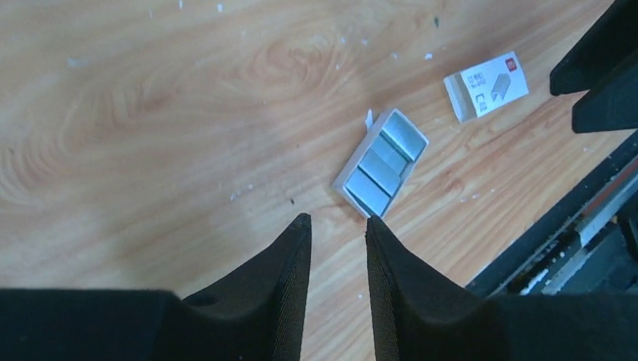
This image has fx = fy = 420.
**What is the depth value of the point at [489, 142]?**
27.8 cm.

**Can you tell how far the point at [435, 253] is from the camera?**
25.2 cm.

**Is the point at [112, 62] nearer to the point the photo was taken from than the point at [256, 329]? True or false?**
False.

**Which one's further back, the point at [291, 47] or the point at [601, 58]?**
The point at [291, 47].

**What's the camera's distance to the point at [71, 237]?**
17.4 cm.

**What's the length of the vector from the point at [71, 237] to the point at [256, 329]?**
14.6 cm.

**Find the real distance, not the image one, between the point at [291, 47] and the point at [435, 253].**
14.5 cm.

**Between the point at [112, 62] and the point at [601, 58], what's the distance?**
21.3 cm.

